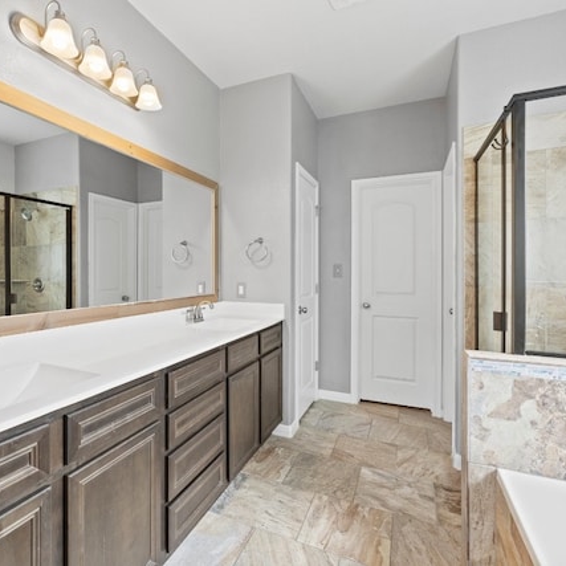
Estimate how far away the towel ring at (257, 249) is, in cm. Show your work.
Edges: (253, 239), (265, 264)
Actual size ≈ 21.0 cm
Apparent size = √((265 - 253)² + (264 - 239)²) = 28 px
Focal length ≈ 370 px
Depth = focal length · actual size / apparent size = 370 · 21.0 / 28 = 277.5 cm
